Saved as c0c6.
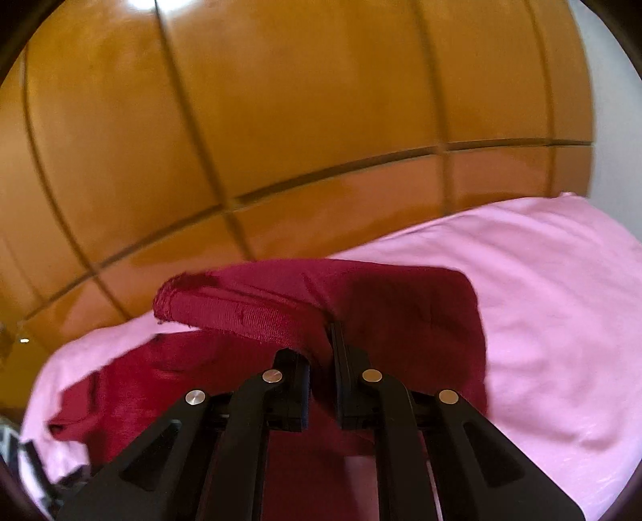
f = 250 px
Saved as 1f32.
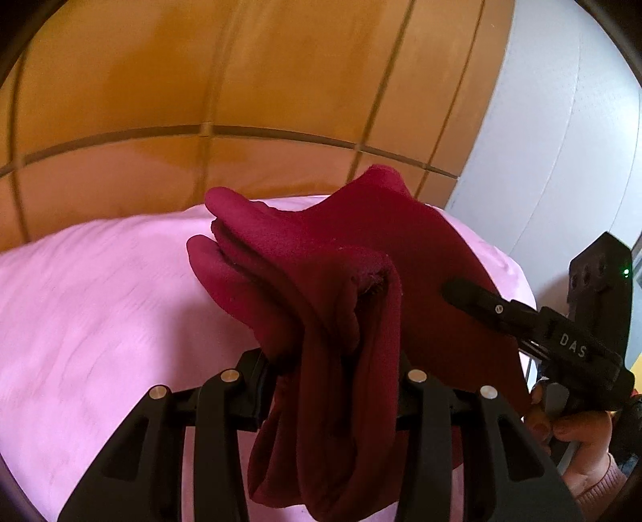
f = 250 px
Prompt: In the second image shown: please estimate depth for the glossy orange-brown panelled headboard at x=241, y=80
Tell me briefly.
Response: About 32.1 cm.

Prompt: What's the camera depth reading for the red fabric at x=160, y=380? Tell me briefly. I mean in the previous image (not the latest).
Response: Maybe 26.9 cm.

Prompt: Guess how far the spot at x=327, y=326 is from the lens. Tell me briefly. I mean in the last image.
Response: Looks like 8.0 cm.

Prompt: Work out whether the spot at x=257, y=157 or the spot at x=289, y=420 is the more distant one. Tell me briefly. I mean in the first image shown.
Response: the spot at x=257, y=157

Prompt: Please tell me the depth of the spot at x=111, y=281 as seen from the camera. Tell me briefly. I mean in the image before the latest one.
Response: Approximately 39.1 cm.

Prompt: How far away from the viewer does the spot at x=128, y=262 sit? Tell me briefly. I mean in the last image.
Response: Looks like 24.5 cm.

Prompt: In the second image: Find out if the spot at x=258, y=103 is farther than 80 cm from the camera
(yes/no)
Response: no

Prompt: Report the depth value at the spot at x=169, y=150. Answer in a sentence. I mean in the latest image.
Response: The spot at x=169, y=150 sits about 33.3 cm away.

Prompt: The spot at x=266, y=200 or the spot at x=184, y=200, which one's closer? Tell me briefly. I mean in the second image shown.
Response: Going with the spot at x=184, y=200.

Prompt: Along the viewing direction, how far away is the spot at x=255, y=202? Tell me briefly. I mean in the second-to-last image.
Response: 35.6 cm or so.

